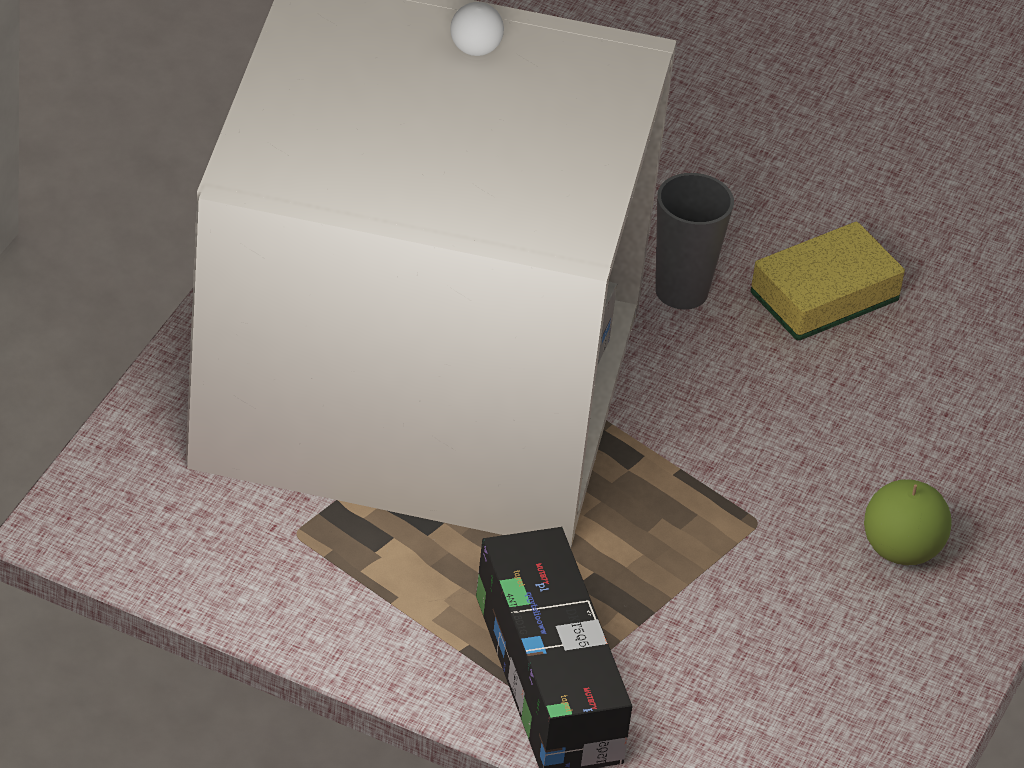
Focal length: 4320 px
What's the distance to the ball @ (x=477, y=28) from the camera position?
11.2 feet
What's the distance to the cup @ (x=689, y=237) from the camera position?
11.9 feet
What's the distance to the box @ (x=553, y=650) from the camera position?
10.9 feet
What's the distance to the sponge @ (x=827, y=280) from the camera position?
12.1 feet
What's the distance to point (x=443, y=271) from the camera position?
10.8 feet
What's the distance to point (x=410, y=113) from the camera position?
11.2 feet
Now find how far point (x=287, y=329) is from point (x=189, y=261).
5.4 feet
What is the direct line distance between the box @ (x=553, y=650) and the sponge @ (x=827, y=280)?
1.7 feet
